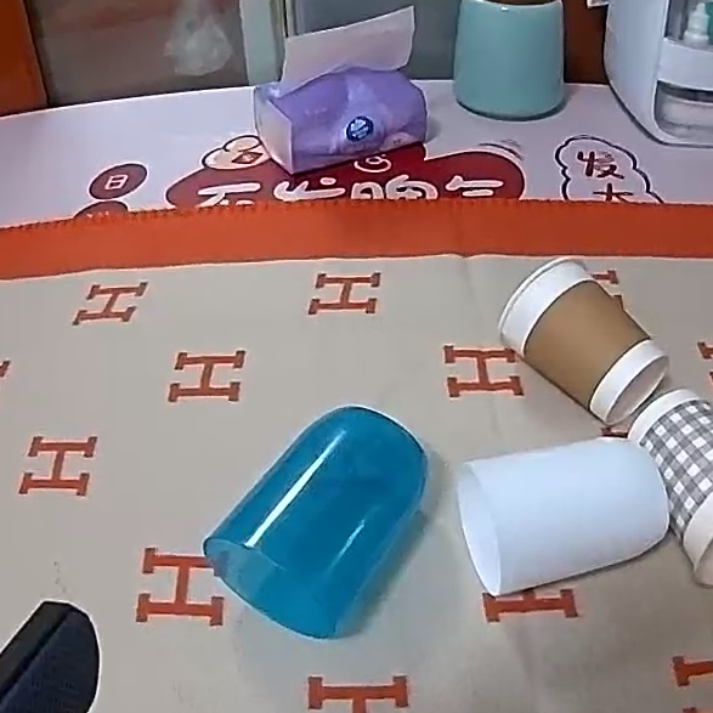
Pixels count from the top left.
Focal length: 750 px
far object the translucent blue cup near 332,515 vs the teal canister near 514,16: The teal canister
width across the translucent blue cup near 332,515: 7.1 cm
the translucent blue cup near 332,515 len: 11.2 cm
